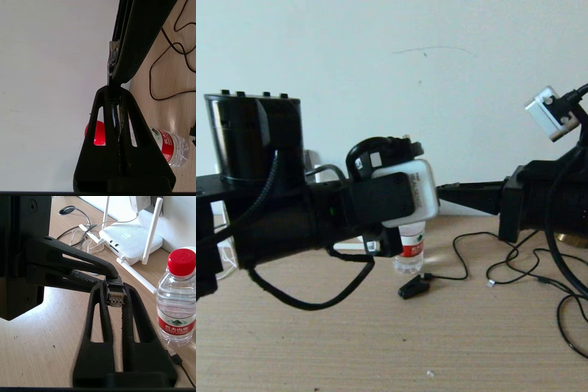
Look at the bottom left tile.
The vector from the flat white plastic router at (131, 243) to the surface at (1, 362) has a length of 17.9 in.
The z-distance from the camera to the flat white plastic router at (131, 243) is 19.2 in.
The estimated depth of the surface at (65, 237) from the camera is 25.5 in.
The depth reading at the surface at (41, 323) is 18.3 in.
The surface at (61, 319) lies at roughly 17.8 in from the camera.
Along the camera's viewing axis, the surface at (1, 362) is 16.8 in out.
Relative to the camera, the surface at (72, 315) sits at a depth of 17.7 in.
